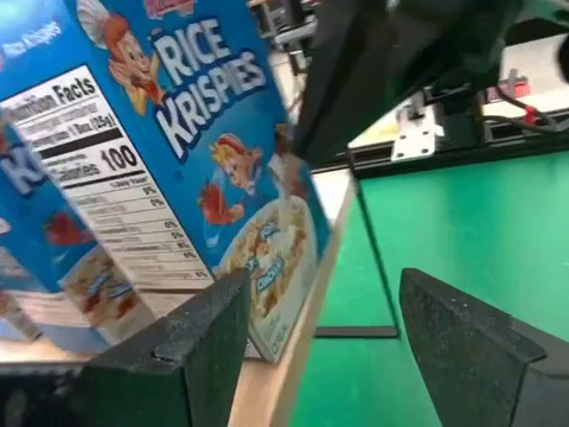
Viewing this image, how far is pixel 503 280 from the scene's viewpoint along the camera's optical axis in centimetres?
29.8

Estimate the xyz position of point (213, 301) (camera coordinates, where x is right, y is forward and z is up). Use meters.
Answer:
(-0.015, 0.082, -0.019)

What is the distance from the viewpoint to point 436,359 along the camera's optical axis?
8.4 centimetres

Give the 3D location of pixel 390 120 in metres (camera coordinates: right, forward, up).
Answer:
(0.173, 0.624, 0.151)

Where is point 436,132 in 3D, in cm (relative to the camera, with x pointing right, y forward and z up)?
(20.1, 50.1, 10.7)

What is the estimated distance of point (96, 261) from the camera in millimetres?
136

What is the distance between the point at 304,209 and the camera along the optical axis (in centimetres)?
14.4

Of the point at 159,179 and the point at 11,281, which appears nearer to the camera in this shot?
the point at 159,179

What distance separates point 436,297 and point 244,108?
0.076 metres

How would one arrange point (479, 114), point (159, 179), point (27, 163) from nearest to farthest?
1. point (159, 179)
2. point (27, 163)
3. point (479, 114)

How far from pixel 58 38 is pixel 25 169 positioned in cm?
5.5

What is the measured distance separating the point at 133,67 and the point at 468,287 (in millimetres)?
298

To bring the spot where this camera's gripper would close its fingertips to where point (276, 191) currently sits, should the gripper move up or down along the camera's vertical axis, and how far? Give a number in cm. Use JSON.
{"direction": "up", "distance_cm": 2.7}

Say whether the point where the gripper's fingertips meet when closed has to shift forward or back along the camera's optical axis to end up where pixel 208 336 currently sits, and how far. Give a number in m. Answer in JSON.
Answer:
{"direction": "back", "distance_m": 0.039}

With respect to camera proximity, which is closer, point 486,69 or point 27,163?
point 27,163

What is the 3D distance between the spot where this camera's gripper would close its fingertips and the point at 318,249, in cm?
4.5

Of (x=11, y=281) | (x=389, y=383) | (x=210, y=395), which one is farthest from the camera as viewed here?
(x=389, y=383)

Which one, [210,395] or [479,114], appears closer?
[210,395]

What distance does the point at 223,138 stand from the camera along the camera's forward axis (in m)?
0.108

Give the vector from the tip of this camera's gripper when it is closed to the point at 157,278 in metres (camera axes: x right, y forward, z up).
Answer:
(-0.050, 0.005, 0.001)

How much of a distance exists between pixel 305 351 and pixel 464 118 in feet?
1.317

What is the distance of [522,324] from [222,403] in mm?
62

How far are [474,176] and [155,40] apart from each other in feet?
1.353

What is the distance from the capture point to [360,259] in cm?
37.8

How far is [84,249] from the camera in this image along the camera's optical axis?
133mm

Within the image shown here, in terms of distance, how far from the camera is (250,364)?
127 mm

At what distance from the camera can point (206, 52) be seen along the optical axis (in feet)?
0.348
